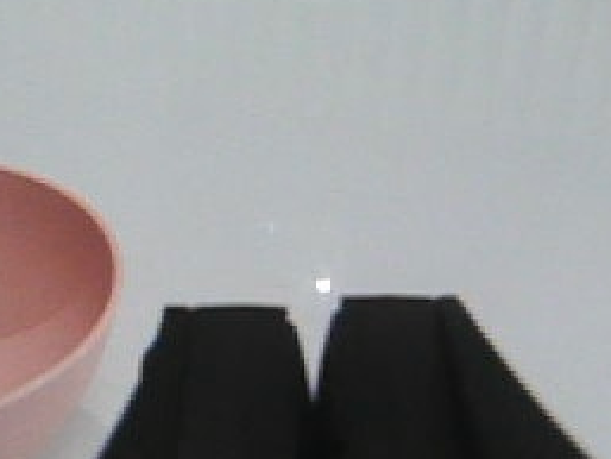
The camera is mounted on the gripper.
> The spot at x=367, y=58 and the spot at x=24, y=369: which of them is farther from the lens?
The spot at x=367, y=58
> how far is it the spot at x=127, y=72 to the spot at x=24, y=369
0.25 m
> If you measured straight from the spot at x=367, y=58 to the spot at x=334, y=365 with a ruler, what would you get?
0.55 m
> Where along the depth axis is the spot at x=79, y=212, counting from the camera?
0.37 m
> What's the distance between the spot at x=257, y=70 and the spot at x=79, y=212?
0.25 m
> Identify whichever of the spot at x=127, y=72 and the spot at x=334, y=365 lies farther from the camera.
The spot at x=127, y=72
